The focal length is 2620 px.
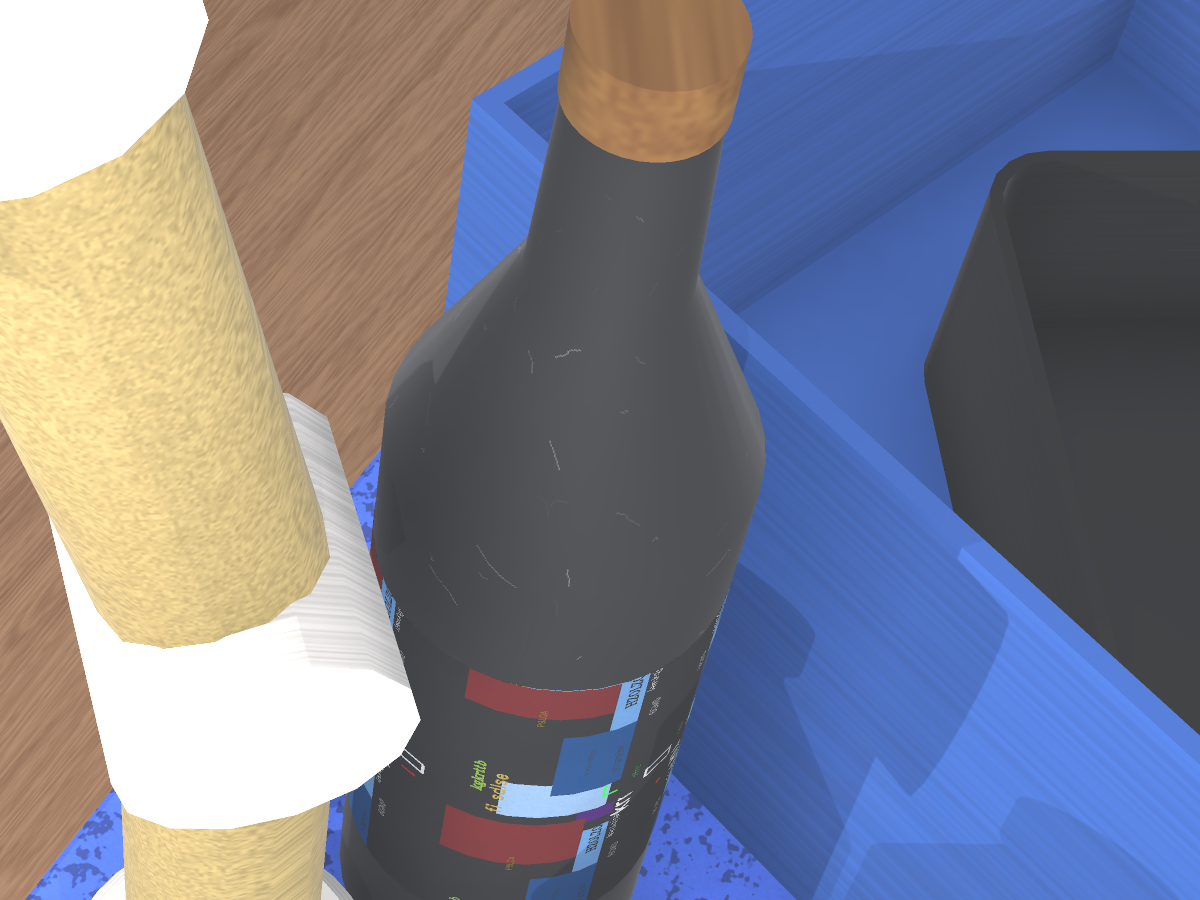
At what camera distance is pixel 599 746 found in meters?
0.547

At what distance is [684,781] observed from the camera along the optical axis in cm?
68.4

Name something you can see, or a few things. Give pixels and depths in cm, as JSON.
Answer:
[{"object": "bottle", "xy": [567, 493], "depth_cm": 48.3}]

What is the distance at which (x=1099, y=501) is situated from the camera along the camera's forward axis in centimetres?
74.9

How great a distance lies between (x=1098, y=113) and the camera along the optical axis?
843 millimetres

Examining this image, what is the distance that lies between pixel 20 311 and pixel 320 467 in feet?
0.397

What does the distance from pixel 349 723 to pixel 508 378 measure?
6.9 cm

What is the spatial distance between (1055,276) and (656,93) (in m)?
0.369

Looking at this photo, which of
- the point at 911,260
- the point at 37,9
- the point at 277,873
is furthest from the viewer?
the point at 911,260

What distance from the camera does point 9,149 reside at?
1.032ft

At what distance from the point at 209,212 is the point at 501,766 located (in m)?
0.211

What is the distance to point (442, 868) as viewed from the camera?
1.958 ft

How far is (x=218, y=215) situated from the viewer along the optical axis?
375 mm

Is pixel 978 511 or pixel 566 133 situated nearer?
pixel 566 133

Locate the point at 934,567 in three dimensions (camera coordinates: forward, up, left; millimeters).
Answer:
(544, -24, -70)

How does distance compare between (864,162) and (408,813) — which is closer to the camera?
(408,813)

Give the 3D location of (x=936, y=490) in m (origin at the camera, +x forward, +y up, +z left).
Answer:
(0.748, -0.012, -0.096)

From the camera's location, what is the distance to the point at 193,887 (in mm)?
522
